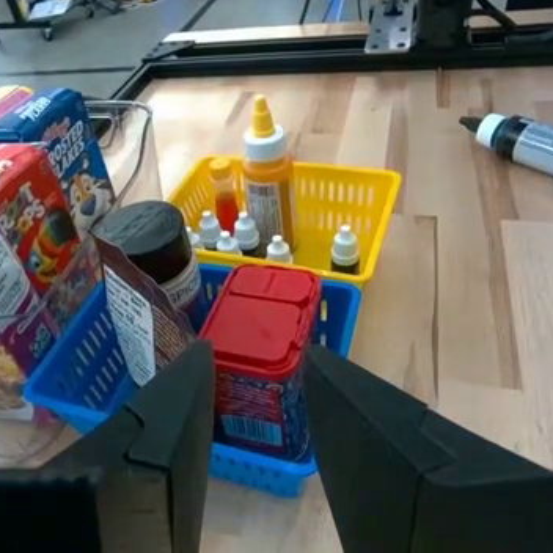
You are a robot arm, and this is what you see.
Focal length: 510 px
Operator: If the red can at pixel [258, 357] were pushed straight toward the dark jar at pixel [146, 247], which way would it move from the camera's view, left or right?
Robot: Left
Operator: Are both of these false from the camera's view: 'the dark jar at pixel [146, 247] is right of the gripper' and 'the gripper is left of the dark jar at pixel [146, 247]'?
Robot: Yes
Operator: If y coordinates were measured upward from the bottom edge of the photo, which of the red can at pixel [258, 357] or the dark jar at pixel [146, 247] would have the smaller y?
Robot: The red can
